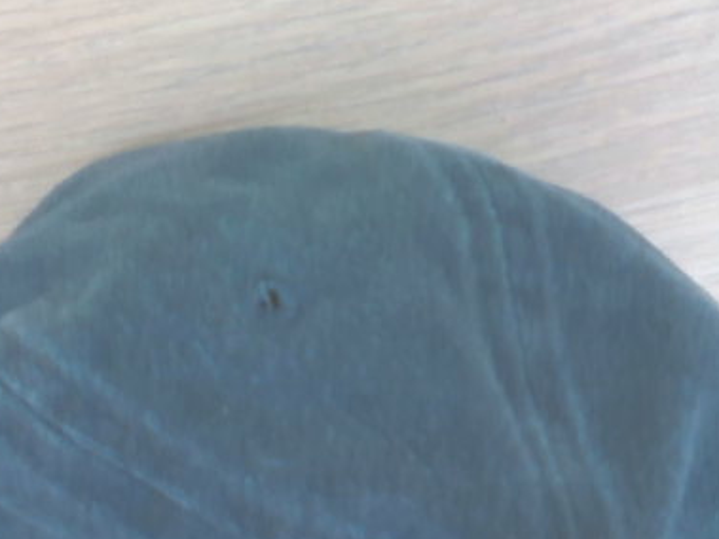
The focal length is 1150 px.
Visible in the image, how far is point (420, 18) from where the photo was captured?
240mm

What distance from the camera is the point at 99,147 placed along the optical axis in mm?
238

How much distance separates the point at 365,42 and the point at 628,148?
0.193 ft

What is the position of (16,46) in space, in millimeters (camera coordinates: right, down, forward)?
(-72, -47, 237)

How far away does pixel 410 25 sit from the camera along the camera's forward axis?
0.788 ft

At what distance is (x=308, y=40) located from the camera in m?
0.239

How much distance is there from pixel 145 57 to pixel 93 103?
1.4 centimetres

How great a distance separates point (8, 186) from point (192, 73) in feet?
0.150

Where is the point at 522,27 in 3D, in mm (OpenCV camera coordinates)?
(34, -51, 241)

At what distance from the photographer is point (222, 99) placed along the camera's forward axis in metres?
0.239

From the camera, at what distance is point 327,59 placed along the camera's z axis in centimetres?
24.0

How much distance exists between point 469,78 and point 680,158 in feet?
0.152

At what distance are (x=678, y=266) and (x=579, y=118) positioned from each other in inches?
1.44

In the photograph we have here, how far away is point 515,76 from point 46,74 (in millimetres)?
98

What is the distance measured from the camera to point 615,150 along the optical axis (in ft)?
0.797

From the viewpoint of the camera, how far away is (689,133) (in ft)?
0.799

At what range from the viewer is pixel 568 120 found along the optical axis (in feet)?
0.795

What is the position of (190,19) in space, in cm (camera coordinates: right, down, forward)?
(-3.5, -5.3, 23.8)
